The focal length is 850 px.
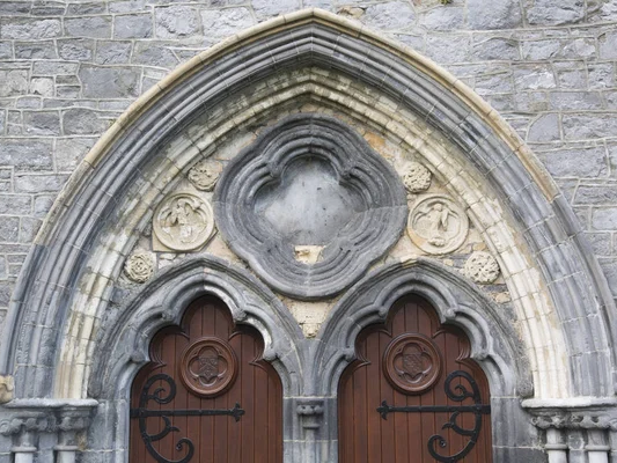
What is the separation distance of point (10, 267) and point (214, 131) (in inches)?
65.9

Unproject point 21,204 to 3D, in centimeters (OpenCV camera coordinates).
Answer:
(-189, -18, 559)

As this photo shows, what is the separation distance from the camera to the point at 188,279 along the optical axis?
5.91 metres

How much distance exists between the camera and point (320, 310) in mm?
5880

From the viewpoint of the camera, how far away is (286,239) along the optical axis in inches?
242

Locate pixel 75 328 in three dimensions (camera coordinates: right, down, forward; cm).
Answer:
(-156, 65, 569)

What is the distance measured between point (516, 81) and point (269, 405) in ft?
9.15

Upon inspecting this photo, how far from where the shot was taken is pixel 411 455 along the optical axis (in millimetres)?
5839

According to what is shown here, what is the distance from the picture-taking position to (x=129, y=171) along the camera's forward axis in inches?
226

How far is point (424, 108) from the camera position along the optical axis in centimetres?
580

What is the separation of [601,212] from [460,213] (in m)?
0.96

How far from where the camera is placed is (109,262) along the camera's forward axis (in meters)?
5.86

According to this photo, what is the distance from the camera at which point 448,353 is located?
19.5 feet

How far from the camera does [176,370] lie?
6015 mm

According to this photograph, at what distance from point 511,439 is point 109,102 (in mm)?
3499

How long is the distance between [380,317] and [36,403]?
232 centimetres

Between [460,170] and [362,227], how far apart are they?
30.9 inches

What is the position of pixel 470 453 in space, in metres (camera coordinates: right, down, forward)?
(1.11, 1.52, 5.82)
